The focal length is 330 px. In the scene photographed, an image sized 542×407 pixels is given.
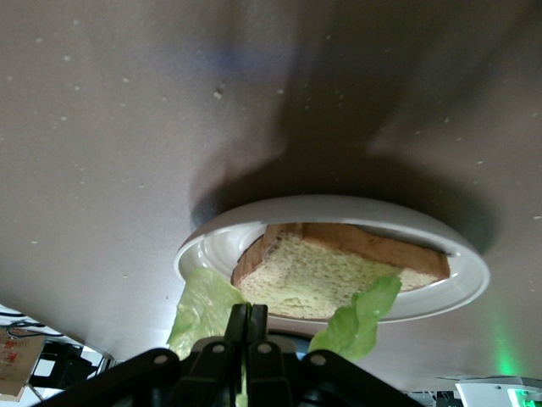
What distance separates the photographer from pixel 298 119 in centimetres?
13.0

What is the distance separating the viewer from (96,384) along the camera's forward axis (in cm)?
9.8

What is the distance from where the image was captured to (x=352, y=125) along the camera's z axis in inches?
5.15

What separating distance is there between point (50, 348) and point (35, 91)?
116.6cm

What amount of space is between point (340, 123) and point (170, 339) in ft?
0.42

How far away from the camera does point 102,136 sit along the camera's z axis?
150 mm

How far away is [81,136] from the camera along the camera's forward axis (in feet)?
0.50

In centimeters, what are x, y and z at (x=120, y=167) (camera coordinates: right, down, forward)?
(-7.9, -2.0, 17.0)

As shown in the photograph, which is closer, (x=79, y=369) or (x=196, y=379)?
(x=196, y=379)

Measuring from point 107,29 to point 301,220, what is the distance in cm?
9.9

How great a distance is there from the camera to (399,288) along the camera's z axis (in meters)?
0.20

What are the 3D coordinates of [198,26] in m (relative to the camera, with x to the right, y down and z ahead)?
(-0.023, -0.056, 0.102)

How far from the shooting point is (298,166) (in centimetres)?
15.6

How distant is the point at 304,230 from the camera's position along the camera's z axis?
0.557 feet

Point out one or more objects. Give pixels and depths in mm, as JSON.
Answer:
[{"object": "ruffled green lettuce leaf", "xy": [202, 303], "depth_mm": 160}, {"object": "beige plate", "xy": [457, 285], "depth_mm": 213}]

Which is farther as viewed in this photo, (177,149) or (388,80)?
(177,149)

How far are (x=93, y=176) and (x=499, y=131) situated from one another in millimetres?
195

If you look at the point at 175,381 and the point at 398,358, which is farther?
the point at 398,358
